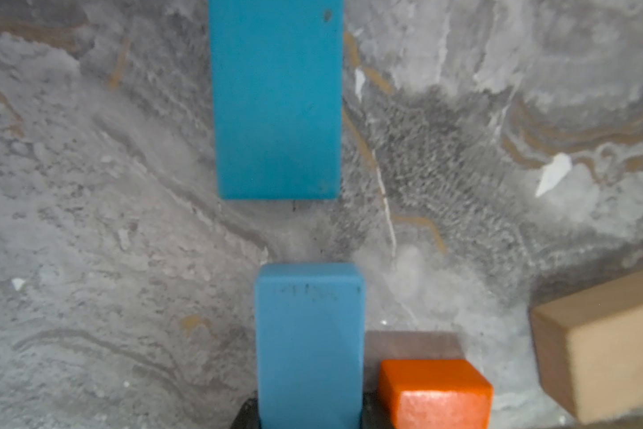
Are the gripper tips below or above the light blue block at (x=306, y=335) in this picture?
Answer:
Below.
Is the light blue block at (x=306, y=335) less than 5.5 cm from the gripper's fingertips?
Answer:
Yes.
